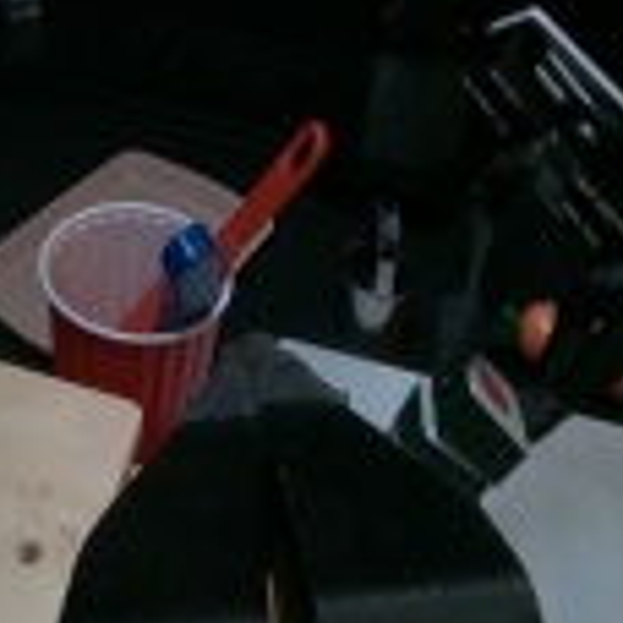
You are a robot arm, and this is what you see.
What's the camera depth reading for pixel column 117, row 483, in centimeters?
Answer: 29.6 centimetres
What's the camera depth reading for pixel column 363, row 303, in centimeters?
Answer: 52.8 centimetres
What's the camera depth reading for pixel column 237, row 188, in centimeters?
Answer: 62.8 centimetres
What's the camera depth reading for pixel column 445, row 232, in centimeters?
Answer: 63.7 centimetres
